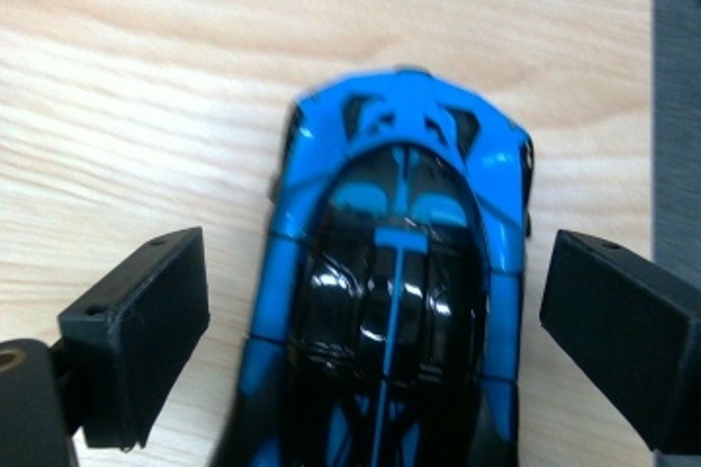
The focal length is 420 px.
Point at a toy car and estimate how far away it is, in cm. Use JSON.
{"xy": [376, 374], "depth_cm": 7.7}
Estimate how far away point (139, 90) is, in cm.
14.6
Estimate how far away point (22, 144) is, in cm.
13.9
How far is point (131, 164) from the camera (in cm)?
13.7
